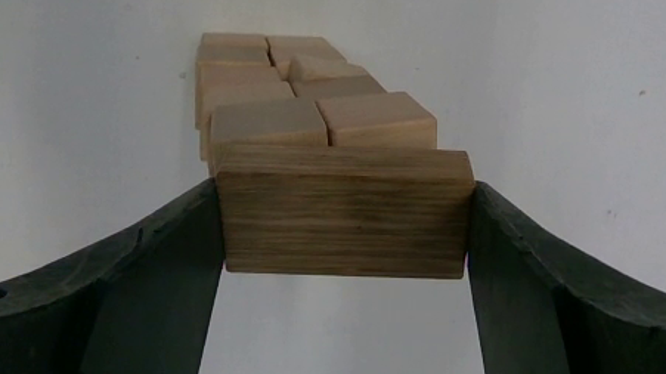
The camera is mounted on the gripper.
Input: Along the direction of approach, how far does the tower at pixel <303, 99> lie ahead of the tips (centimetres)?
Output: 3.9 centimeters
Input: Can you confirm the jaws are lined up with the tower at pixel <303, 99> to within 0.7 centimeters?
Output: Nope
